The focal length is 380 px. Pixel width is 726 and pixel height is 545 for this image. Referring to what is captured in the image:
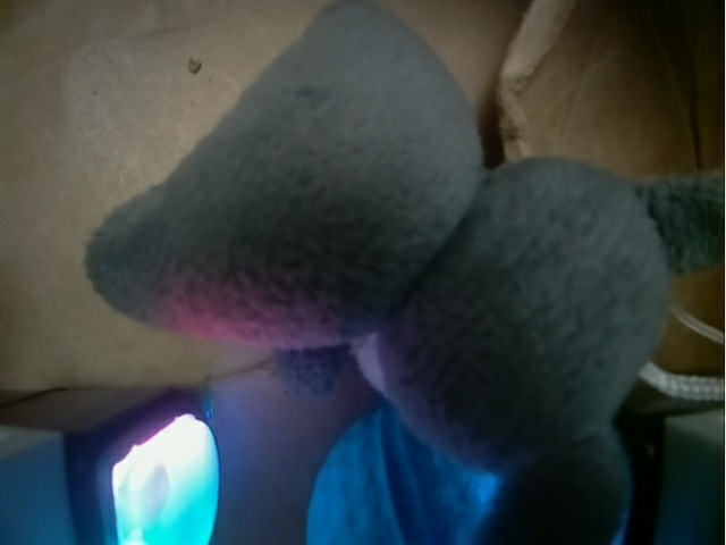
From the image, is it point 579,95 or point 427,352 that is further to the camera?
point 579,95

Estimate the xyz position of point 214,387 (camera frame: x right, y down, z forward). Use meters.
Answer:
(-0.023, 0.019, 0.064)

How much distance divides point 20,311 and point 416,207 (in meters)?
0.06

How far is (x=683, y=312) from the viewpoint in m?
0.08

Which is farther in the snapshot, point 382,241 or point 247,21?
point 247,21

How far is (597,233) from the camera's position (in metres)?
0.04

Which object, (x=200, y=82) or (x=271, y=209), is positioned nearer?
(x=271, y=209)

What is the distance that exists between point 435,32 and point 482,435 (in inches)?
2.57

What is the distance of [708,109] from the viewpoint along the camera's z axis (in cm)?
7.2

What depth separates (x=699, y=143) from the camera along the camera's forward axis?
0.07m

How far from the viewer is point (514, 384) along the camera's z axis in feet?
0.11

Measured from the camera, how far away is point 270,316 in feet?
0.13

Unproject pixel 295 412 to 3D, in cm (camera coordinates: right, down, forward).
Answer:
(-0.9, 2.4, 6.7)

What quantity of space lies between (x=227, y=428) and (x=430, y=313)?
0.05 meters

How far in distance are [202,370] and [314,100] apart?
0.154ft

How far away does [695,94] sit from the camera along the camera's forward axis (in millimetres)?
71

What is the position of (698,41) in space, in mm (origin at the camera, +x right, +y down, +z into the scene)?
(75, -50, 67)

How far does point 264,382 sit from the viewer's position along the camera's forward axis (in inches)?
2.60

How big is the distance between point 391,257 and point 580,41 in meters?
0.07

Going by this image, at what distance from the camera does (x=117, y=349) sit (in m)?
0.06

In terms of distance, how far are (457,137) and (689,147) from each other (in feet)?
0.24
